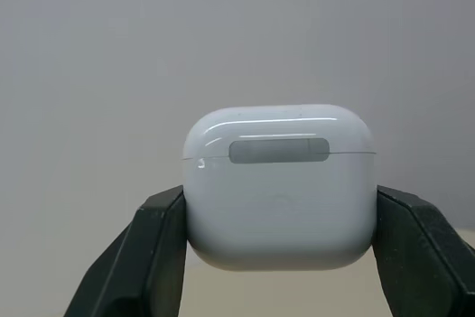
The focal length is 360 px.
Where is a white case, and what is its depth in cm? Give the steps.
Location: (281, 186)
Opposite edges: (184, 191), (374, 185)
Span in the image = √((374 - 184)² + (191 - 185)²) = 190 px
True span ≈ 4.7 cm
Depth = focal length × true span / span in the image = 360 × 4.7 / 190 = 8.9 cm
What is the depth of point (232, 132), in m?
0.09
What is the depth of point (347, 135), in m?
0.09
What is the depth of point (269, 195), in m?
0.09
